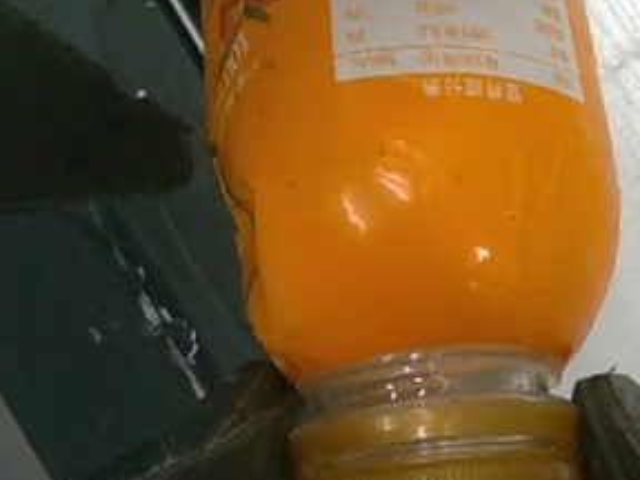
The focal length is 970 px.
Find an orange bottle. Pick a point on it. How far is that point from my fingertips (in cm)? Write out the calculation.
Where the fingertips would meet: pixel (435, 381), depth ≈ 14.9 cm
Orange bottle: pixel (405, 114), depth ≈ 11.9 cm
Ahead = object depth − fingertip depth = 11.9 − 14.9 = -3.0 cm
Right of the fingertips ≈ -0.3 cm
Down from the fingertips ≈ -3.7 cm
Straight-line distance = √(ahead² + right² + down²) = √((-3.0)² + (-0.3)² + (-3.7)²) = 4.8 cm
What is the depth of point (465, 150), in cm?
11.9
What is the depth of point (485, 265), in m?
0.119
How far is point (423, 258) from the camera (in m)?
0.118
